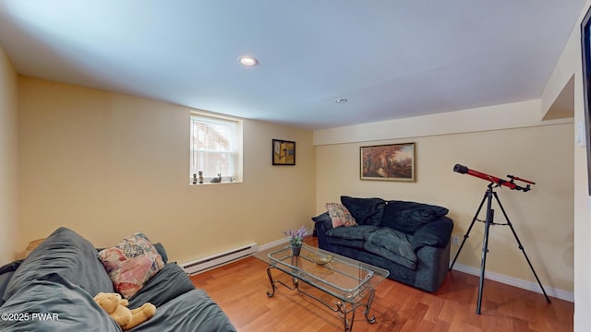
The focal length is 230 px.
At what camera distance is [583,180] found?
1146mm

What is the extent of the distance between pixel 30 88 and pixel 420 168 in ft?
14.2

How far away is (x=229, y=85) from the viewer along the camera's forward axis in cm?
211

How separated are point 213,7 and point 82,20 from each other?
2.33ft

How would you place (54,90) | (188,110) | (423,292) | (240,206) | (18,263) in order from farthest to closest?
(240,206) → (188,110) → (423,292) → (54,90) → (18,263)

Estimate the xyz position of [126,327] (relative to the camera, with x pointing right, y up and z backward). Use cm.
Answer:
(-90, -86, -122)

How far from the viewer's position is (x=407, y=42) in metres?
1.40

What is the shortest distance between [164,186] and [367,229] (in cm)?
261

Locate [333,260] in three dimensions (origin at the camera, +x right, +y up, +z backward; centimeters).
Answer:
(41, -101, -247)

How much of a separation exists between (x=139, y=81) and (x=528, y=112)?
12.9 feet

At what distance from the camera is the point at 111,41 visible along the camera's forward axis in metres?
1.38

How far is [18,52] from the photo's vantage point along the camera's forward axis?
151 centimetres

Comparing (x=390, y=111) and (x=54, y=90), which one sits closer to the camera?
(x=54, y=90)

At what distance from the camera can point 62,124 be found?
6.86 feet

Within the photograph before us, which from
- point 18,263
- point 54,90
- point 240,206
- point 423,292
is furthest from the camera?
point 240,206

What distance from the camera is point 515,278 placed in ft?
8.59

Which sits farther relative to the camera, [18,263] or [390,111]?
[390,111]

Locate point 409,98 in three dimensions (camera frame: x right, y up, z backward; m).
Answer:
(1.22, 0.72, -2.46)

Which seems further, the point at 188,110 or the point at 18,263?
the point at 188,110

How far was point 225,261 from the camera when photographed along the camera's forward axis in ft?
10.4

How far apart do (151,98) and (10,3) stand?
1.50 meters

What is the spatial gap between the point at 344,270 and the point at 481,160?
219 cm

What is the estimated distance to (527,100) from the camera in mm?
2494
